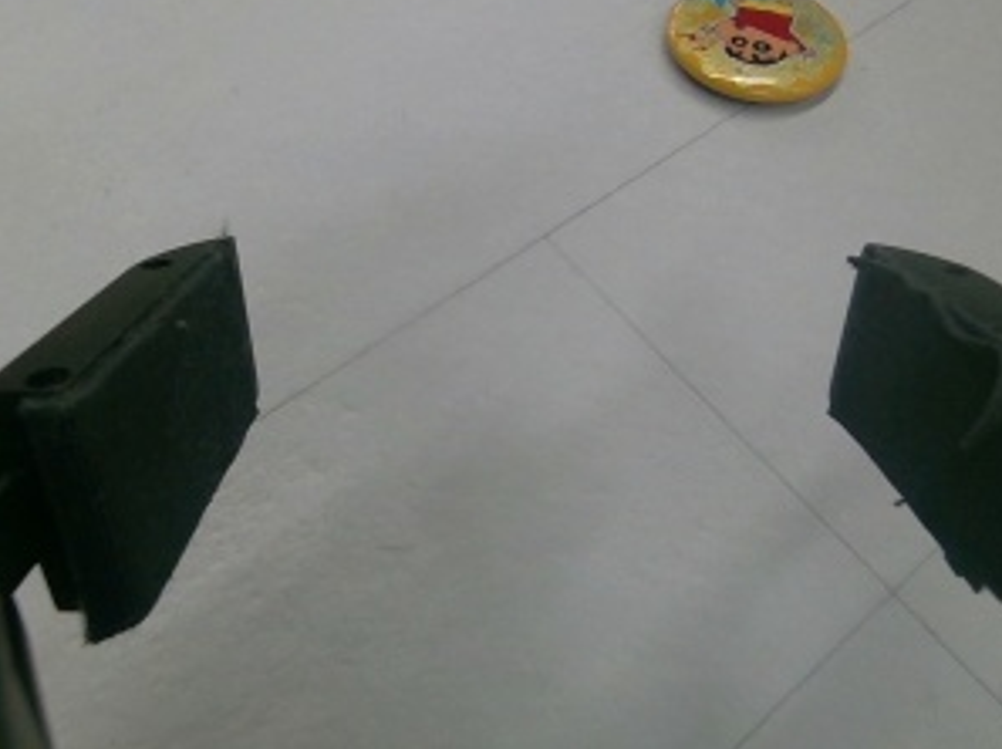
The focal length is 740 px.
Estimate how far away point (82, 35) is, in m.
0.184
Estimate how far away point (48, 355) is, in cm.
7.3
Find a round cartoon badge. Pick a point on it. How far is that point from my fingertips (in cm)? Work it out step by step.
Where the fingertips would meet: at (528, 319), depth ≈ 10.8 cm
Round cartoon badge: at (757, 38), depth ≈ 17.4 cm
Ahead = object depth - fingertip depth = 17.4 - 10.8 = 6.6 cm
Right of the fingertips ≈ 5.8 cm
Down from the fingertips ≈ -7.0 cm
Distance = sqrt(ahead^2 + right^2 + down^2) = sqrt(6.6^2 + 5.8^2 + (-7.0)^2) = 11.2 cm
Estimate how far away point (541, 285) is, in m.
0.150
